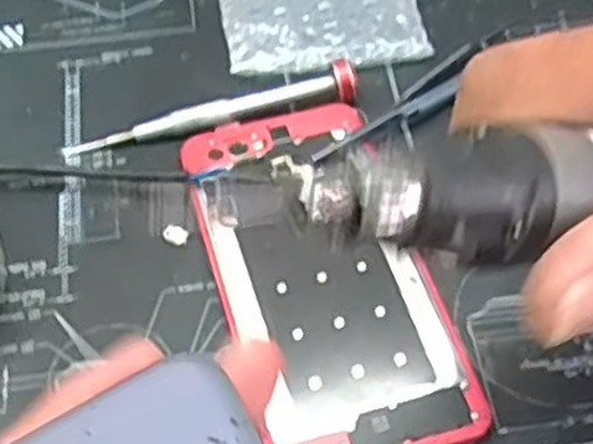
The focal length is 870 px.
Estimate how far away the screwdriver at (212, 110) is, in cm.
35.2
